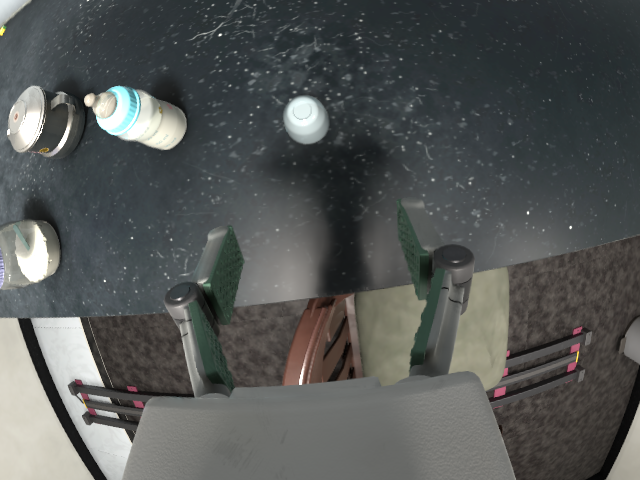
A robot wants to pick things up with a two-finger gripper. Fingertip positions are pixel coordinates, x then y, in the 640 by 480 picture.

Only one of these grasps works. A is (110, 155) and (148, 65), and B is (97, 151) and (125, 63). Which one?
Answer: B

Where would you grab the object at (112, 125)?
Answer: [[96, 136], [130, 80]]

